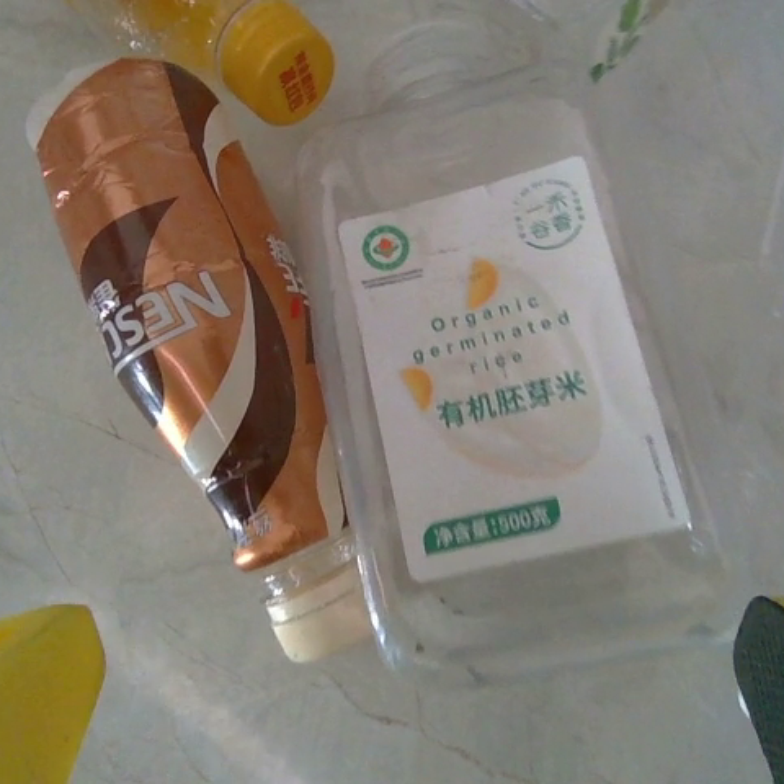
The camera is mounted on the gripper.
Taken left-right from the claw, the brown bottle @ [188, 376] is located 0.056 m to the left.
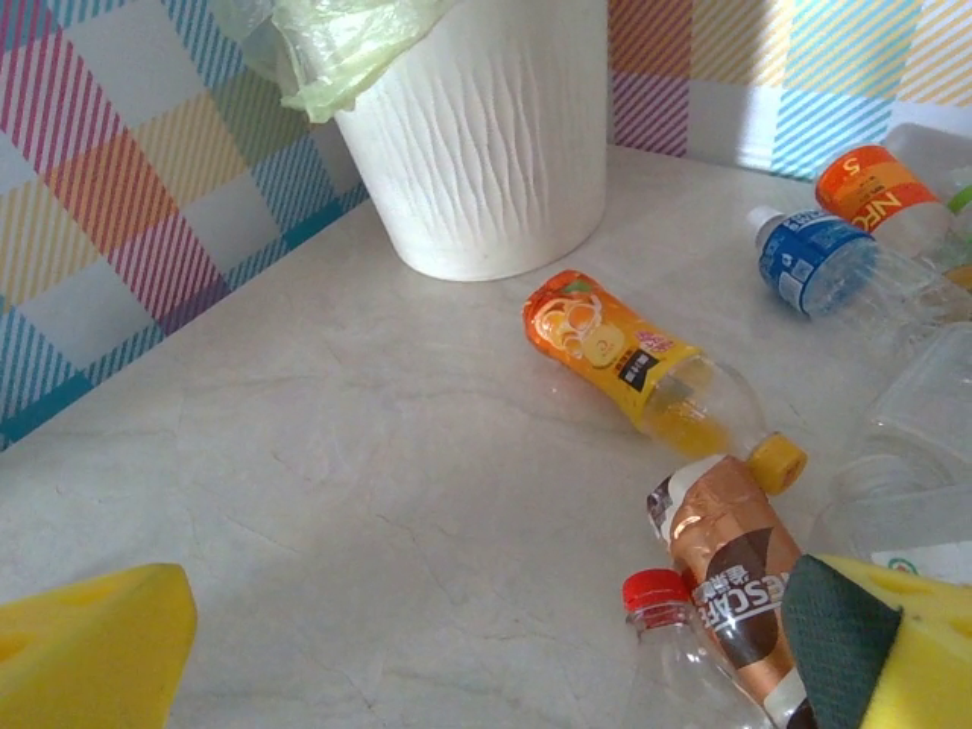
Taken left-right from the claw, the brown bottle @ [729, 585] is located 0.109 m to the right.
